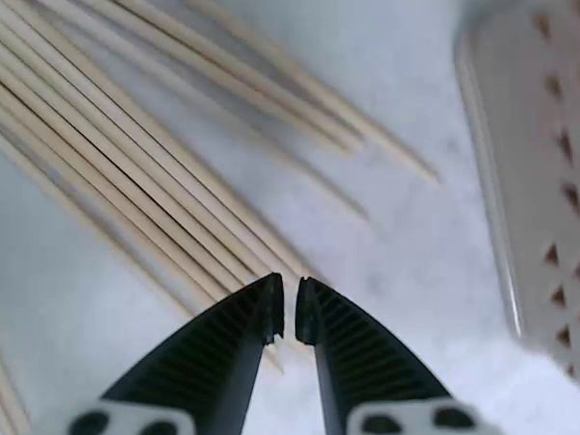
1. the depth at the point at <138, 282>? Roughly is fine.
Roughly 18 cm.
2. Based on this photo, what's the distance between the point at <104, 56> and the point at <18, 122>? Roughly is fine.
Roughly 4 cm.
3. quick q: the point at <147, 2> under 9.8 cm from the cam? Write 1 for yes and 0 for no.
0
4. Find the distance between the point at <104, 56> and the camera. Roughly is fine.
Roughly 16 cm.
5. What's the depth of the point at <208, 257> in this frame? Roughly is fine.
Roughly 18 cm.
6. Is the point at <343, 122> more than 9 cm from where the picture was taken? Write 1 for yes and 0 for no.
1
